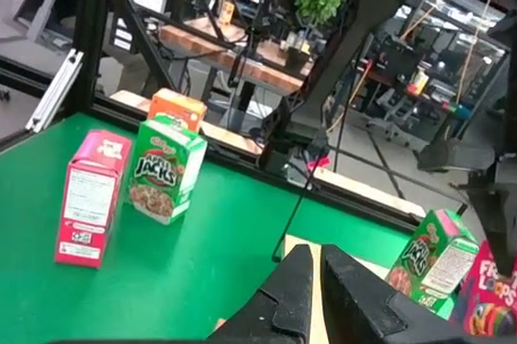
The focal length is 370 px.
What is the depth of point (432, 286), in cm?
40.5
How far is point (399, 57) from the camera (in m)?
4.06
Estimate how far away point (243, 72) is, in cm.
168.7
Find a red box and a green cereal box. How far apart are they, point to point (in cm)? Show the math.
Red box: pixel (97, 165), depth: about 32.4 cm
Green cereal box: pixel (170, 148), depth: about 43.8 cm
Gap across the image: about 4.2 cm
Depth gap = 43.8 - 32.4 = 11.4 cm
Distance = sqrt(gap across the image^2 + depth gap^2) = sqrt(4.2^2 + 11.4^2) = 12.1 cm
